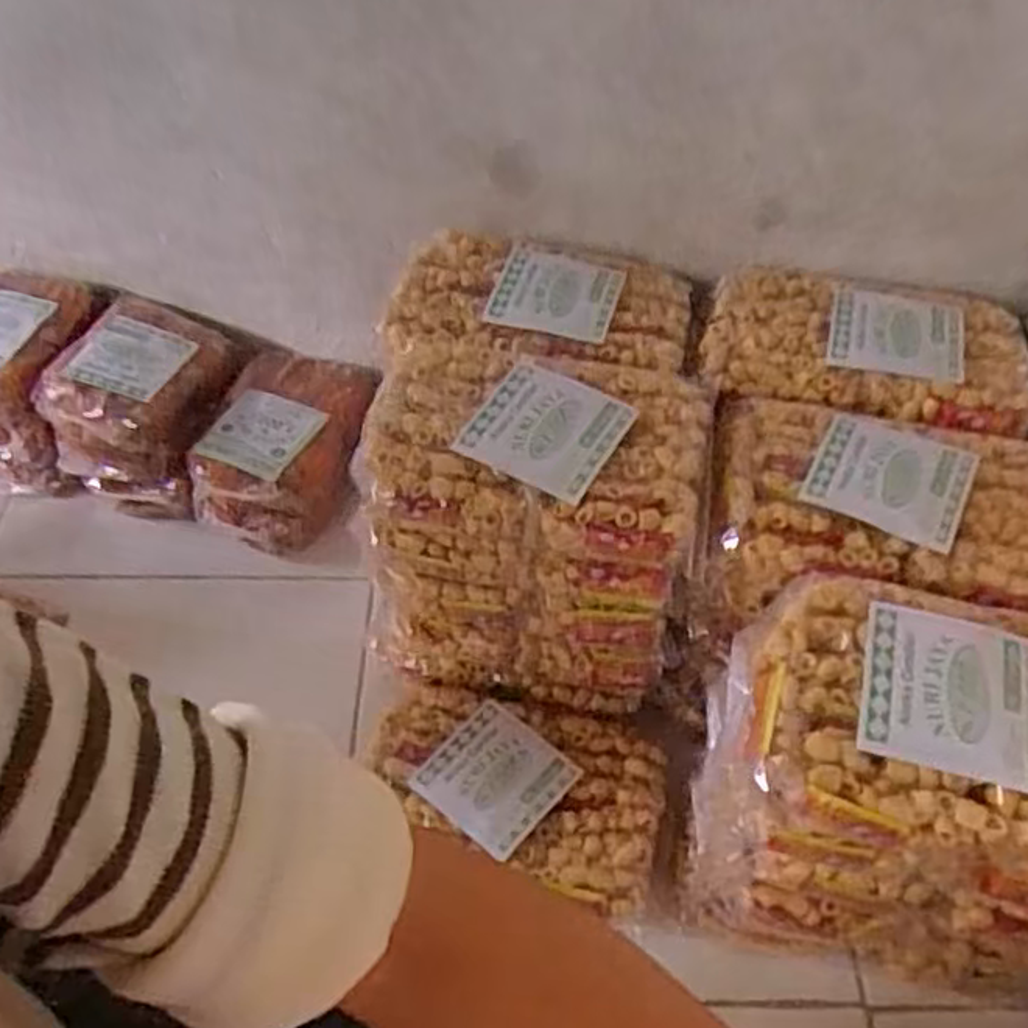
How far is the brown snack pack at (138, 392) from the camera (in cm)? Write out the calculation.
Edges: (166, 305), (97, 494)
Actual size ≈ 20.8 cm
Apparent size = √((166 - 97)² + (494 - 305)²) = 201 px
Focal length ≈ 990 px
Distance = focal length · actual size / apparent size = 990 · 20.8 / 201 = 102.4 cm
